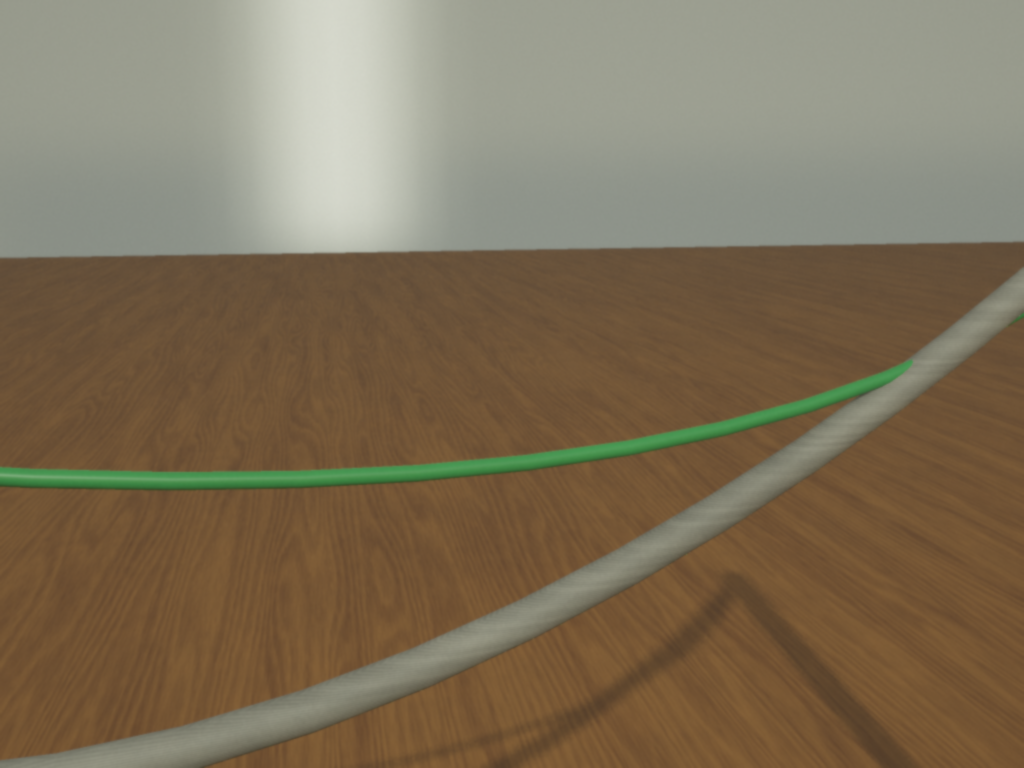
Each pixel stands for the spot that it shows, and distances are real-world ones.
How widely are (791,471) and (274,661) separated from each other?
48.7 cm

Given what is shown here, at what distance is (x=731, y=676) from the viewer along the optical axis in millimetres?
657

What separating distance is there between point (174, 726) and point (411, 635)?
16.7 cm

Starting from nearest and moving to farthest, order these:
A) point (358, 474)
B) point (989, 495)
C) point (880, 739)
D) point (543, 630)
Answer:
point (358, 474) < point (543, 630) < point (880, 739) < point (989, 495)

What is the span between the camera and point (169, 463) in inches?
45.01

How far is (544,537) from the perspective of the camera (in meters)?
0.908

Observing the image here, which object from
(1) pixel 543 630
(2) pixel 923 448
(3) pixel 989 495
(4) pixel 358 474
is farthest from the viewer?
(2) pixel 923 448

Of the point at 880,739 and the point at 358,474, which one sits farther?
the point at 880,739

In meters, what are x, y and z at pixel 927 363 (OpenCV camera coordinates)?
(0.104, -0.005, 0.278)

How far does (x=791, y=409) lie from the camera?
266 mm

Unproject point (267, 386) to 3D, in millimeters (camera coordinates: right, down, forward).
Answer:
(-341, 3, 1554)

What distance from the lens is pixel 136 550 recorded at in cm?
88.0

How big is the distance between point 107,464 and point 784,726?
0.787 metres

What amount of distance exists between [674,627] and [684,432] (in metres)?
0.499

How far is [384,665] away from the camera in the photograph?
9.33 inches

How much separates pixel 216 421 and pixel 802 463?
1.150 m

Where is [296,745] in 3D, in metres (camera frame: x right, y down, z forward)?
(-0.112, 0.188, 0.579)

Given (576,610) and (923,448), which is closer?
(576,610)

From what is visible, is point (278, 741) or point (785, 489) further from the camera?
point (785, 489)

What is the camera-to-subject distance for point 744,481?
0.265m

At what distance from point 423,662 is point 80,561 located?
69.6 cm

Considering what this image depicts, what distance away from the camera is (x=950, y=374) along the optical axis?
162.7 centimetres

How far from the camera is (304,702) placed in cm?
23.0
